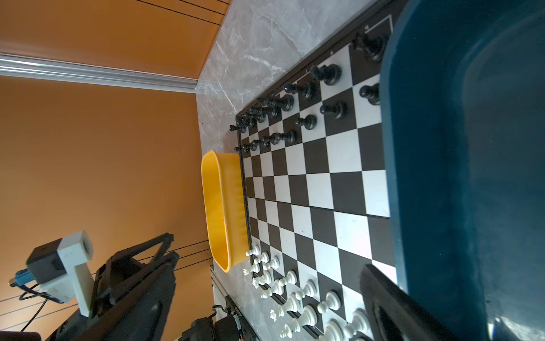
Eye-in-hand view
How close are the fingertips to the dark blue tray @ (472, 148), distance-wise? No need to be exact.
approximately 15 centimetres
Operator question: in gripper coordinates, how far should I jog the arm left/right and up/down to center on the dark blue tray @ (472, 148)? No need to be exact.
right: 13 centimetres, up: 4 centimetres
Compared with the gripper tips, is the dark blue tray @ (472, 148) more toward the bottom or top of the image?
top
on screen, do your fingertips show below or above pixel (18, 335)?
above
